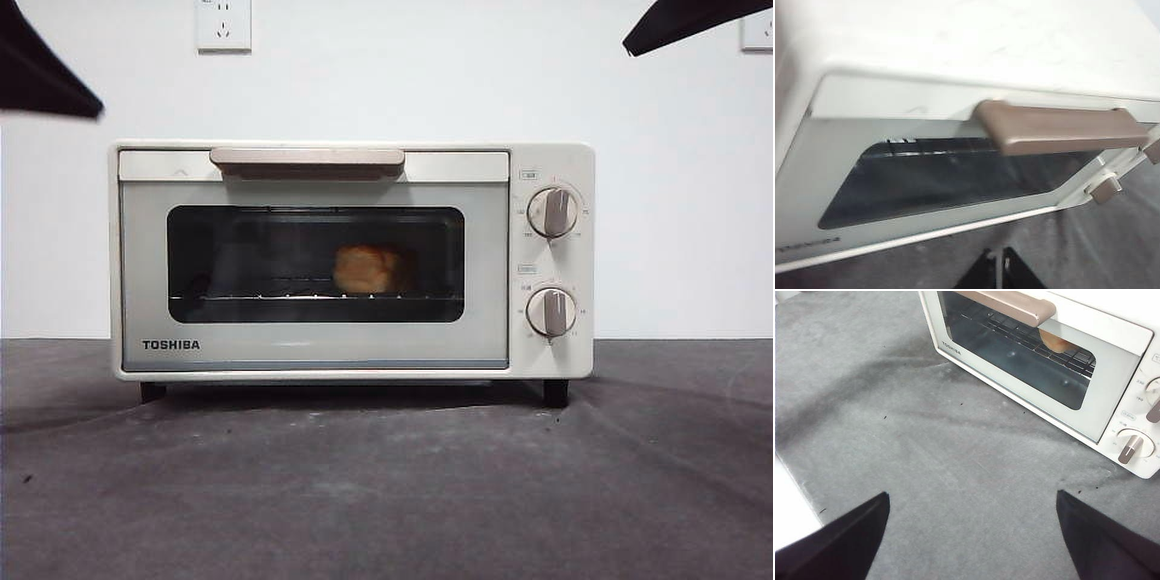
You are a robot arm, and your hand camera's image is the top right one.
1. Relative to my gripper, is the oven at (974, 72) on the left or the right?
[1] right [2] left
[2] left
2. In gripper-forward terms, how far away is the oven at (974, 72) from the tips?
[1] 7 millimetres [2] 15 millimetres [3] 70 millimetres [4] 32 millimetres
[3] 70 millimetres
